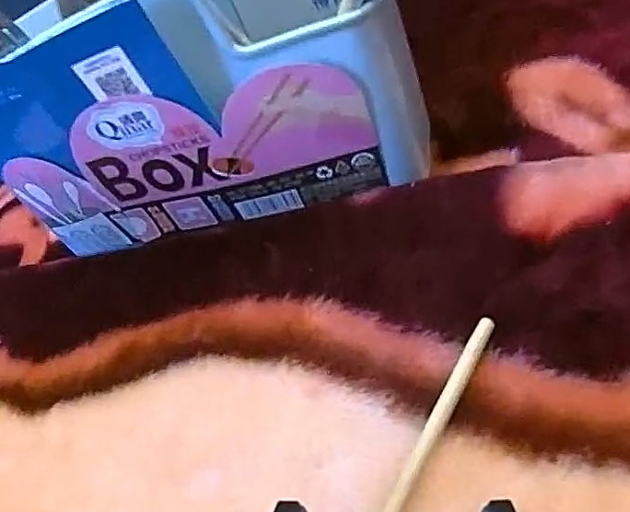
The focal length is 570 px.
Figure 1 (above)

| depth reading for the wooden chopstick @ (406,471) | 12.7cm |
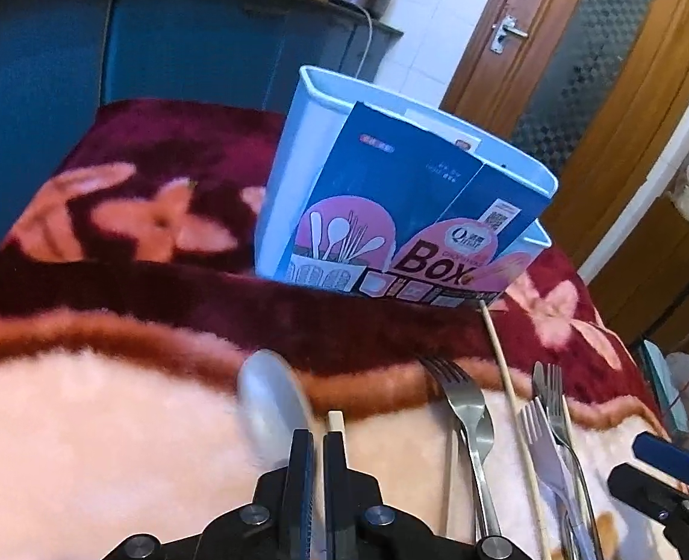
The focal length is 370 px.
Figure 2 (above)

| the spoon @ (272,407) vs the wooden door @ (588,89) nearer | the spoon |
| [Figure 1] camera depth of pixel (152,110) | 18.5cm |
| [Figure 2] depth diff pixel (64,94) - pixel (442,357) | 14.5cm |
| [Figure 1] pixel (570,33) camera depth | 25.0cm |
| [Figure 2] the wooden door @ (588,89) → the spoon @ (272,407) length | 157.4cm |
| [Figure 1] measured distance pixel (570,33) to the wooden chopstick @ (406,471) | 23.2cm |
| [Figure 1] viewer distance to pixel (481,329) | 14.6cm |
